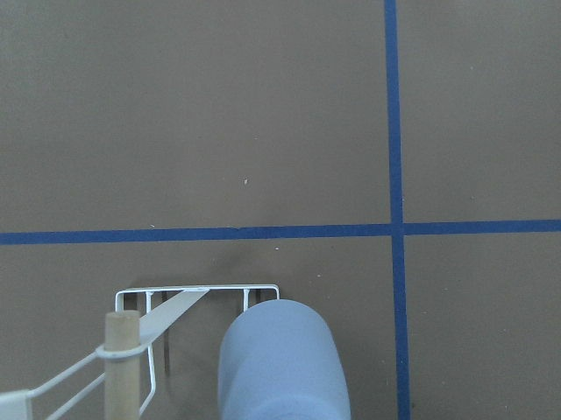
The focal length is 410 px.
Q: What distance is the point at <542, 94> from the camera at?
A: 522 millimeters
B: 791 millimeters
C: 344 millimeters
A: C
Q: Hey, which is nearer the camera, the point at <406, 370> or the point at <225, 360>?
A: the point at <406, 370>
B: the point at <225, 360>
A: B
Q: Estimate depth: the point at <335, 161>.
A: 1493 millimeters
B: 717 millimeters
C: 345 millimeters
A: C
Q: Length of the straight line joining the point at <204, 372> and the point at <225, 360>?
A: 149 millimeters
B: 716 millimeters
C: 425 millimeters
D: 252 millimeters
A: A
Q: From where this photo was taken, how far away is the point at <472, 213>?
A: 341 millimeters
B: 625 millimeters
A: A
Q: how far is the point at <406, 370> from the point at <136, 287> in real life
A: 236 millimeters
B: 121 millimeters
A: A
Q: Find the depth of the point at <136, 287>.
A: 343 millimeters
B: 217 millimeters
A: A
